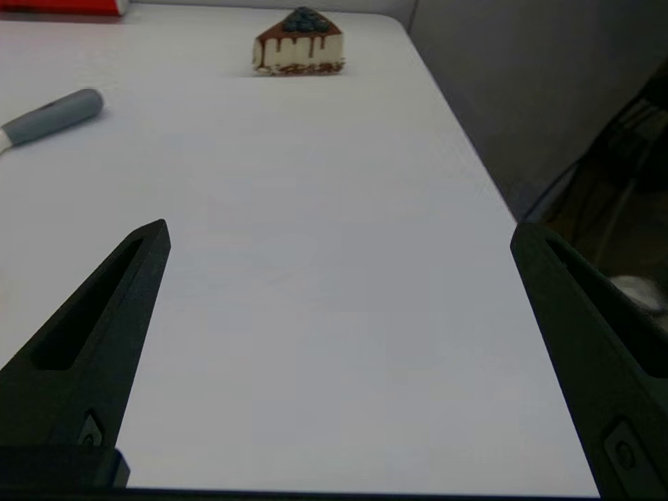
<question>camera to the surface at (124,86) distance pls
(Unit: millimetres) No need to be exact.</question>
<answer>Around 430 millimetres</answer>
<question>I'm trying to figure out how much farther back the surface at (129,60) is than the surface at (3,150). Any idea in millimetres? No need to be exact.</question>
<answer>Around 121 millimetres</answer>
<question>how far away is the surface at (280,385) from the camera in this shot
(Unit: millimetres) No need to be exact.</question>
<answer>Around 262 millimetres</answer>
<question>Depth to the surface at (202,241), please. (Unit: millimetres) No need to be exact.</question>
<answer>Around 321 millimetres</answer>
